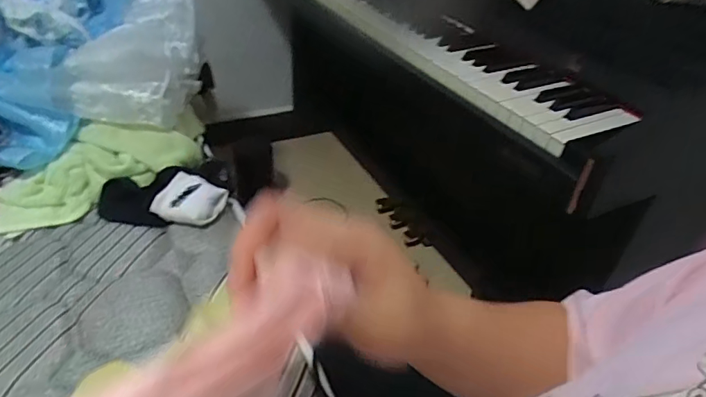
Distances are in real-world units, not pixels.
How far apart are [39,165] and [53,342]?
1.085 ft

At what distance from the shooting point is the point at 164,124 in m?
0.77

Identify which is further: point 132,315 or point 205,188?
point 205,188

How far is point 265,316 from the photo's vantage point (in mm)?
206

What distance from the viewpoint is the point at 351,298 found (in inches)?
8.96

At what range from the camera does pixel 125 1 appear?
973 mm

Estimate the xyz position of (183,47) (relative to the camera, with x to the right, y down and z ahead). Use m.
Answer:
(-0.329, -0.293, 0.887)

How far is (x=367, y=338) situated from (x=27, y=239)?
59.6 centimetres

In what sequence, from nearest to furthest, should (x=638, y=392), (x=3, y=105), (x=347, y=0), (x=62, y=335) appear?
(x=638, y=392) → (x=62, y=335) → (x=3, y=105) → (x=347, y=0)

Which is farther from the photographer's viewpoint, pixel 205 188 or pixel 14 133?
pixel 14 133

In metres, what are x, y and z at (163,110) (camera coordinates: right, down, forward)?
(-0.321, -0.149, 0.775)

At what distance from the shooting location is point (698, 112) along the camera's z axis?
55.7cm

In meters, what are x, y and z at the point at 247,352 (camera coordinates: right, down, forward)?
(-0.046, 0.068, 0.201)

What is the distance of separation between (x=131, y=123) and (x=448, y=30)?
1.885 feet

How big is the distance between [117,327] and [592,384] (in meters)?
0.48

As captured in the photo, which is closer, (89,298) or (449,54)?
(89,298)

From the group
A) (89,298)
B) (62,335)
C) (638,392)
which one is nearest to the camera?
(638,392)

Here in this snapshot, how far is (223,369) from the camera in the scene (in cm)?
19.7

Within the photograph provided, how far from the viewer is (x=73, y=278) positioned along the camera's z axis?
1.899ft

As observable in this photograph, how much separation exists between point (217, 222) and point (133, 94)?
0.26m

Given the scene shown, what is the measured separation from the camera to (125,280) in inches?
22.43

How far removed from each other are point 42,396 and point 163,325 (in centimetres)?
12.5

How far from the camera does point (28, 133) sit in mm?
763
